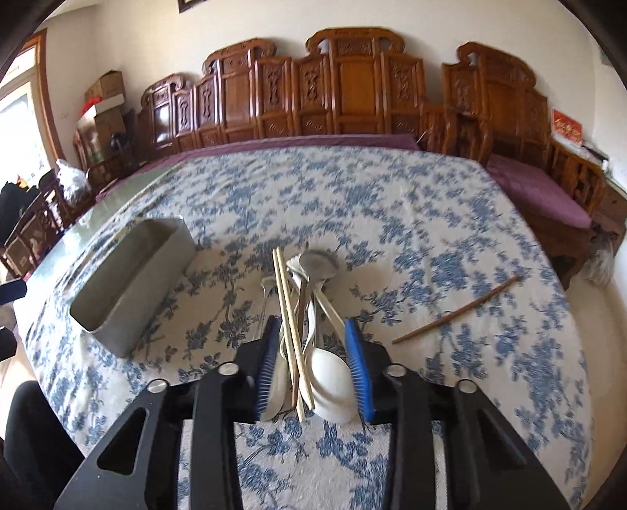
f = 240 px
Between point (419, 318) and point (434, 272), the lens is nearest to point (419, 318).
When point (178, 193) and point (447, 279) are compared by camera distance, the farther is point (178, 193).
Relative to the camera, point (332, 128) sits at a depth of 111.9 cm.
